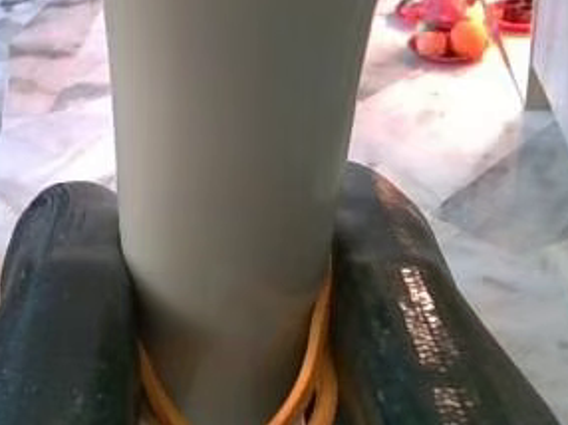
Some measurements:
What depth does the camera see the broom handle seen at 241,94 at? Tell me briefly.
Around 2.5 inches.

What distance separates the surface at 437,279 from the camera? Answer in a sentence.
Its depth is about 3.2 inches.

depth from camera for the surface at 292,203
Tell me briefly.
About 2.8 inches from the camera.

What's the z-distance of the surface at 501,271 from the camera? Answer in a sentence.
It's roughly 48.9 inches from the lens.

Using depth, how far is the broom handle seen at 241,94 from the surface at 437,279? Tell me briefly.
Estimated: 1.1 inches.

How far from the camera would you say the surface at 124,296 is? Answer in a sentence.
I'd estimate 2.9 inches.

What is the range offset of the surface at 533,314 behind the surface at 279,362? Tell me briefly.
by 42.8 inches

